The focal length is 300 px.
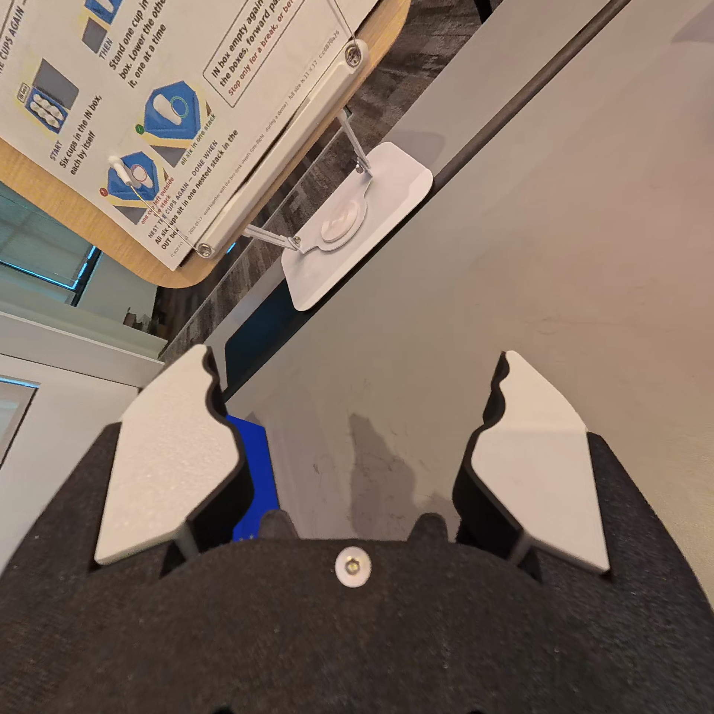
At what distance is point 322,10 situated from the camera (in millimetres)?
209

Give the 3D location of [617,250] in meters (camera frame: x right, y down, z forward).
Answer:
(0.166, -0.068, 0.191)

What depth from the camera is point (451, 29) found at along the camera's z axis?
177.2cm

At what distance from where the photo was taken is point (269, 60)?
221mm

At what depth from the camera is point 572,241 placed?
0.691 ft

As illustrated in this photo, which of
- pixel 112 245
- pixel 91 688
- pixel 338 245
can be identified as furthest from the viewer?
pixel 338 245

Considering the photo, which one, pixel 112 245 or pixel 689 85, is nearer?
pixel 689 85

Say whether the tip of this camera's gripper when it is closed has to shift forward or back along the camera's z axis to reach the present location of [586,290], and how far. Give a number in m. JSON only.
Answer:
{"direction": "forward", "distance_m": 0.050}

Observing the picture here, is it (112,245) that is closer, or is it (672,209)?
(672,209)

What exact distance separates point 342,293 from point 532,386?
280mm

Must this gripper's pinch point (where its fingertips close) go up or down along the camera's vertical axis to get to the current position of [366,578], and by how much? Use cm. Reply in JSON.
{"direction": "down", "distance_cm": 4.4}

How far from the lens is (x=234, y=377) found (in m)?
0.45

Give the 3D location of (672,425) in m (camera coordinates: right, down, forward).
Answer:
(0.157, 0.034, 0.149)

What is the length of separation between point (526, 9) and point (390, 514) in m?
0.53

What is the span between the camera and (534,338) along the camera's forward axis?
20.4 cm

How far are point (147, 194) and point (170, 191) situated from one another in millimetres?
20

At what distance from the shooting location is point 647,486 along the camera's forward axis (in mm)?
147

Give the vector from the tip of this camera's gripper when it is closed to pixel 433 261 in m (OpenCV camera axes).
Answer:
(0.073, -0.083, 0.140)

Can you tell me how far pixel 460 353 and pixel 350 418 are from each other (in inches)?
4.55

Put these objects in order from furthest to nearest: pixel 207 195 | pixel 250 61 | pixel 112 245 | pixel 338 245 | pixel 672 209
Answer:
1. pixel 338 245
2. pixel 112 245
3. pixel 207 195
4. pixel 250 61
5. pixel 672 209

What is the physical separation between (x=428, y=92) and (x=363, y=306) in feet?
1.02

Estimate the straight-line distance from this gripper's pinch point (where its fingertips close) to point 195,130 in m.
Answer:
0.24

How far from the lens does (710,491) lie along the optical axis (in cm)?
13.4

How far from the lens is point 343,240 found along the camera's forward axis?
0.38 metres

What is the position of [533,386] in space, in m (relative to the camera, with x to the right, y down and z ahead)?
(0.057, 0.010, 0.098)

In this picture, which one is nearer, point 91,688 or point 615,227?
point 91,688

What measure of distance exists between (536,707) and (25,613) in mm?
74
